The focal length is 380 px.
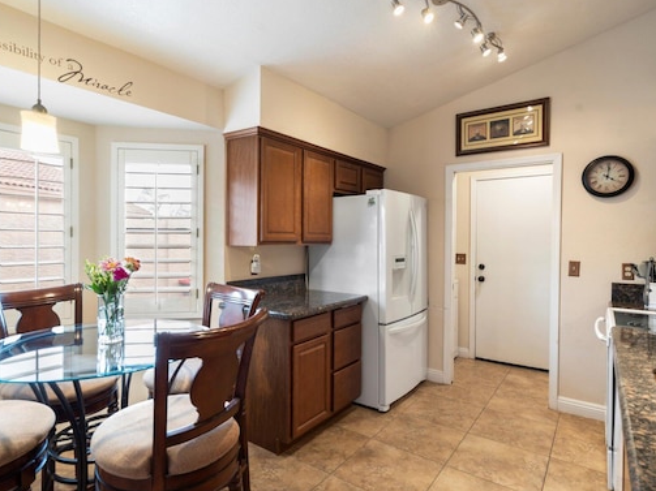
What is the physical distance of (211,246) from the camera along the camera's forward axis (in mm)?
2818

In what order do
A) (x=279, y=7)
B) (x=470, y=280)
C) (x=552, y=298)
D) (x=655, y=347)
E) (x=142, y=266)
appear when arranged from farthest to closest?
(x=470, y=280), (x=552, y=298), (x=142, y=266), (x=279, y=7), (x=655, y=347)

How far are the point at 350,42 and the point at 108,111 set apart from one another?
161 centimetres

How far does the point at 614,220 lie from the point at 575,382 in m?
1.30

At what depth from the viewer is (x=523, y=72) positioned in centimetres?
330

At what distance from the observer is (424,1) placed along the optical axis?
225cm

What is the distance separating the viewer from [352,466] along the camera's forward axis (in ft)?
7.59

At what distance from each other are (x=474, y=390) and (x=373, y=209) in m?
1.94

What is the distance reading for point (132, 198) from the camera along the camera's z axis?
2.66m

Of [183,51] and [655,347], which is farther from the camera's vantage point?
[183,51]

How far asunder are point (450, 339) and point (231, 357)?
2.83 m

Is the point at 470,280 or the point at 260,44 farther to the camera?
the point at 470,280

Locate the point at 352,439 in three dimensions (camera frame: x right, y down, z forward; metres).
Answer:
(0.16, 1.32, 2.63)

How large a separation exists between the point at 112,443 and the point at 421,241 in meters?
2.83

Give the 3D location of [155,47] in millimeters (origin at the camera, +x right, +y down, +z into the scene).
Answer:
(-1026, -1179, 2212)

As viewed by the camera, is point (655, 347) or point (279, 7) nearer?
point (655, 347)

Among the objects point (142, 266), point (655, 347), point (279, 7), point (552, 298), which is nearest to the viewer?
point (655, 347)

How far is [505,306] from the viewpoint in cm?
428

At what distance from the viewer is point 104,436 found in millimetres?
1348

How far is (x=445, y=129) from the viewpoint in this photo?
366 cm

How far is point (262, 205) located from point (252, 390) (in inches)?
49.6

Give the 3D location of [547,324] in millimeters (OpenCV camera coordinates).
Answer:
(2266, 823, 4068)

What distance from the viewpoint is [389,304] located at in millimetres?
3042
